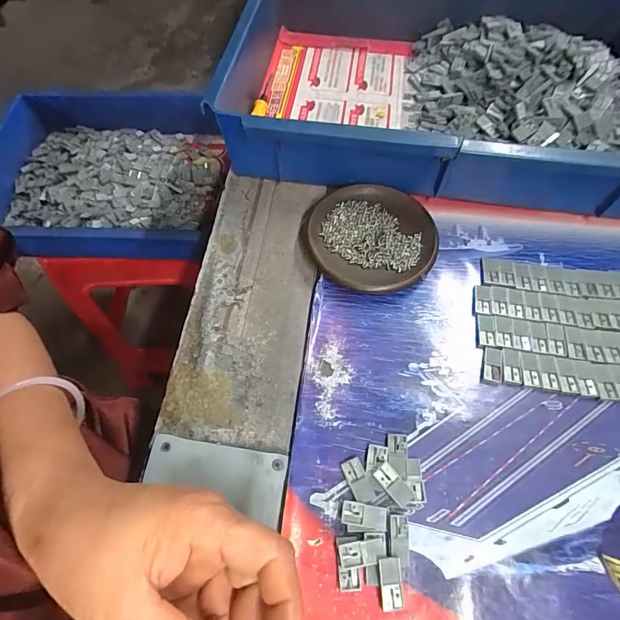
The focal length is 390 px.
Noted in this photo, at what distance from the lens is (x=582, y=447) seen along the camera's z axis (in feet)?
0.91

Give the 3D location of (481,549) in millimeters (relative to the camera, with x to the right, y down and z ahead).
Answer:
(109, 151, 250)

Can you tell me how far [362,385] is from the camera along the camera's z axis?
299 millimetres

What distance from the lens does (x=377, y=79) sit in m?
0.46

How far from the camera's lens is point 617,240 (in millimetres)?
361

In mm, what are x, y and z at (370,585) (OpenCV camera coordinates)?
(37, 168, 240)

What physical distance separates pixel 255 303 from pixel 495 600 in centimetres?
25.7

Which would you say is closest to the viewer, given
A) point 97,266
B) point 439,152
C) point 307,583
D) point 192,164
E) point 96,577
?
point 96,577

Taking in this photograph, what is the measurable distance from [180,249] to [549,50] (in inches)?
18.73

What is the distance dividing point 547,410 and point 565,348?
0.06 metres

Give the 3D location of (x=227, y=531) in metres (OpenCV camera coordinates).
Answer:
(-0.036, 0.097, 0.172)

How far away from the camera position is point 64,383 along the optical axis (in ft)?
0.86

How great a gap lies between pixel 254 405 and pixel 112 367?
2.017ft

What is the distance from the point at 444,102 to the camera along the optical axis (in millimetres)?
420

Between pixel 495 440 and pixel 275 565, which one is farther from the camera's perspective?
pixel 495 440

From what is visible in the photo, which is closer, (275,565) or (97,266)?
(275,565)

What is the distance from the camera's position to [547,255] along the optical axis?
1.158ft

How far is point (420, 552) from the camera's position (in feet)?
0.82

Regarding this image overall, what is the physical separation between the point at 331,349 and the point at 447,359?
0.300ft

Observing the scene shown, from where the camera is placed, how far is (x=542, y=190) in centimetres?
34.5

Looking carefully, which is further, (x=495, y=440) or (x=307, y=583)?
(x=495, y=440)

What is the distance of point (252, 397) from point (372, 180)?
0.22 m

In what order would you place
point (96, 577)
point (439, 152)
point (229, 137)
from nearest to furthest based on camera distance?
point (96, 577) < point (439, 152) < point (229, 137)
